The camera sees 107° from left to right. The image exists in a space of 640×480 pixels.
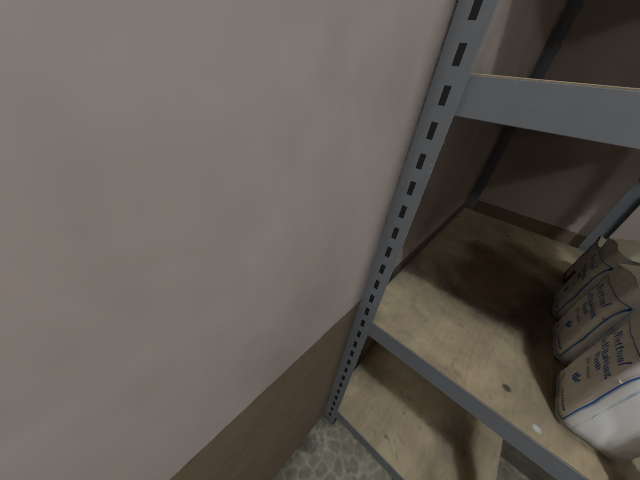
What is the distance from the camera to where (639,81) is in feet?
2.409

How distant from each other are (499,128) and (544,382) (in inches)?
32.44

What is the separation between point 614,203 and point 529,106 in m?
1.045

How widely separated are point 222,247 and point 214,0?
12.6 centimetres

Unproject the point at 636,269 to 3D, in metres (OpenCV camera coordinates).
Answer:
(0.580, 0.054, 0.436)

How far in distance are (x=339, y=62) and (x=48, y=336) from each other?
0.745 feet

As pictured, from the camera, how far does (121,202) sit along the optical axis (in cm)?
10.9

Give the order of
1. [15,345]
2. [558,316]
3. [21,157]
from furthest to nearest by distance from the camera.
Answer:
[558,316]
[15,345]
[21,157]

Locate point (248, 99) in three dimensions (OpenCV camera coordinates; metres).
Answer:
(-0.039, -0.077, 0.131)

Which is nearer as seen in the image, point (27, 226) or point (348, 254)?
point (27, 226)

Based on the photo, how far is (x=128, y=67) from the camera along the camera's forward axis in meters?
0.091

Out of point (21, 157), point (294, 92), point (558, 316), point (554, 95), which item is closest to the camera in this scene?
point (21, 157)

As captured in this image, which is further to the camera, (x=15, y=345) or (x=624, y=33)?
(x=624, y=33)

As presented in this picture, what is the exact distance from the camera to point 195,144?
0.121 meters

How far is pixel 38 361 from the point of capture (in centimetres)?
11.2

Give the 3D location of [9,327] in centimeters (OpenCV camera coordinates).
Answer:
(-12.9, 3.6, 9.9)

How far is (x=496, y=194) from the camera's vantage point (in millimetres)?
1069

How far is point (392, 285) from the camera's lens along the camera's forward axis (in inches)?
23.28

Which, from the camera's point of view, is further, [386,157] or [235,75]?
[386,157]

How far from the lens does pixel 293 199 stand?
196 mm

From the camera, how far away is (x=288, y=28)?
5.10 inches

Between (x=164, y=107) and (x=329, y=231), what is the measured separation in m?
0.186

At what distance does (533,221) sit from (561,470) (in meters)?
0.972
